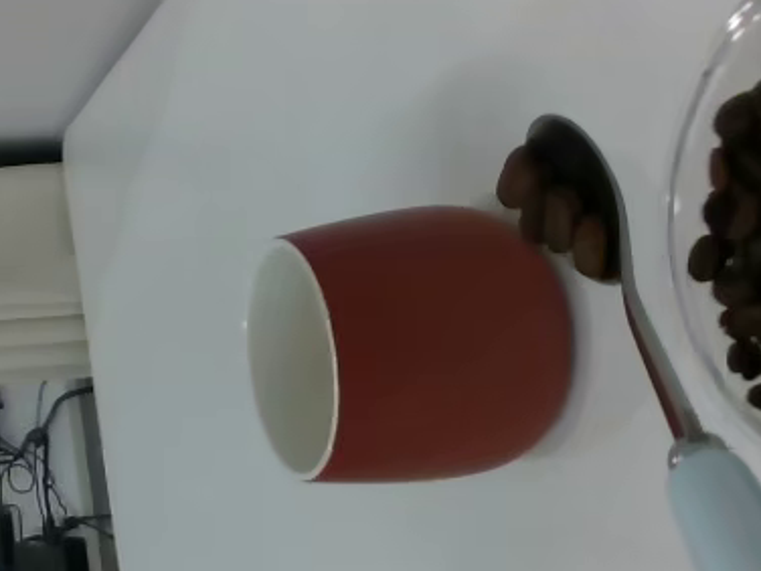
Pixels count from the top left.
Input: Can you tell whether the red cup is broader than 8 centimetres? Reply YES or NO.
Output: YES
